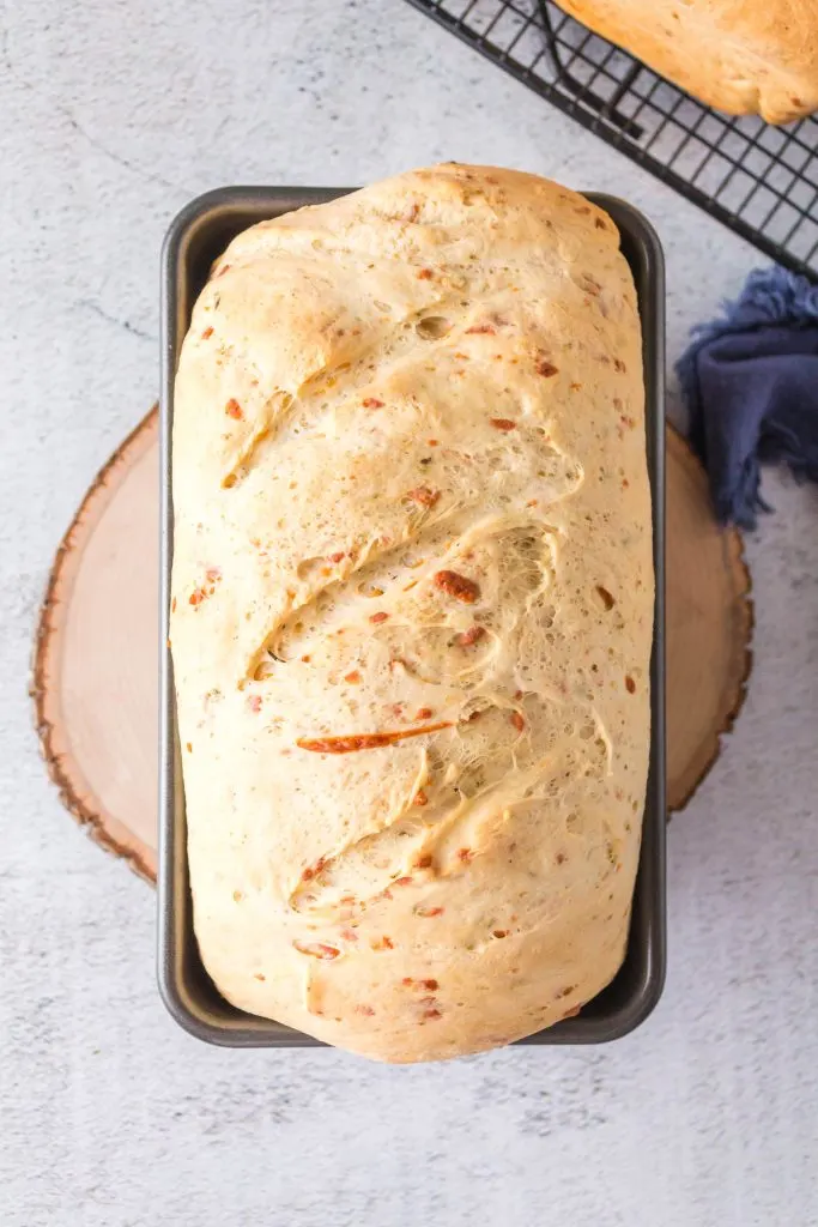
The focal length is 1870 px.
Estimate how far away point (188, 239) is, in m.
0.541
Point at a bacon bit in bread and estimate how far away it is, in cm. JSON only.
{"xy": [365, 739], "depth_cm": 47.8}
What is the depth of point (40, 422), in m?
0.624
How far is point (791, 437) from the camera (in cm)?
62.1
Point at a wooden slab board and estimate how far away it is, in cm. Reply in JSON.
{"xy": [125, 648], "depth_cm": 60.7}
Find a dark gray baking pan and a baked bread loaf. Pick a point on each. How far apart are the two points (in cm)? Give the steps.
Dark gray baking pan: pixel (176, 900), depth ≈ 52.8 cm
Baked bread loaf: pixel (416, 612), depth ≈ 48.0 cm
Offset in the image plane ≈ 10.5 cm
Depth offset = 52.8 - 48.0 = 4.8 cm
Total distance = sqrt(offset in the image plane^2 + depth offset^2) = sqrt(10.5^2 + 4.8^2) = 11.5 cm
